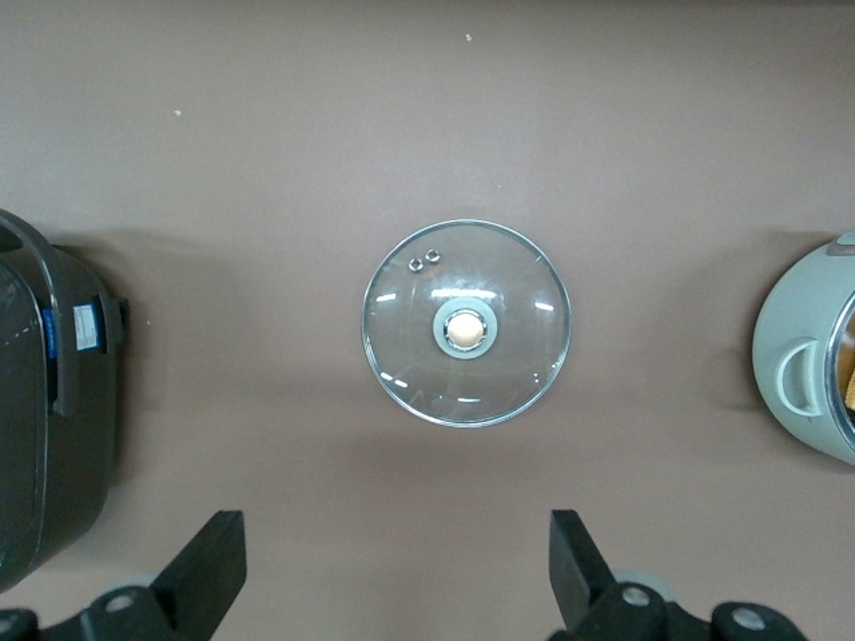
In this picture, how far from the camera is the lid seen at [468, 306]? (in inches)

23.0 in

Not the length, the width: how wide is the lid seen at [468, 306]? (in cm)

23.9 cm

